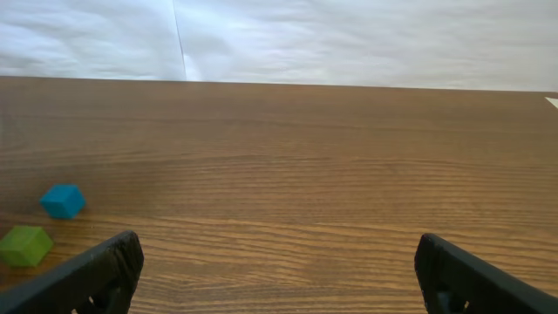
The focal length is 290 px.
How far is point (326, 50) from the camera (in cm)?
57.3
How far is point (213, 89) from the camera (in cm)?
59.0
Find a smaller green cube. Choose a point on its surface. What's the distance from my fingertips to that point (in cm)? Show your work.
Where the fingertips would meet: pixel (278, 247), depth ≈ 9.9 cm
Smaller green cube: pixel (26, 244), depth ≈ 25.8 cm
Ahead = object depth - fingertip depth = 25.8 - 9.9 = 15.9 cm
Right of the fingertips ≈ -22.9 cm
Down from the fingertips ≈ 4.7 cm
Distance = √(ahead² + right² + down²) = √(15.9² + (-22.9)² + 4.7²) = 28.3 cm
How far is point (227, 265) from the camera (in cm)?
27.1
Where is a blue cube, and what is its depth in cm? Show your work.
Location: (63, 201)
Opposite edges: (50, 215), (77, 188)
Span in pixels = √((77 - 50)² + (215 - 188)²) = 38 px
Actual span ≈ 3.9 cm
Distance = focal length · actual span / span in pixels = 290 · 3.9 / 38 = 29.8 cm
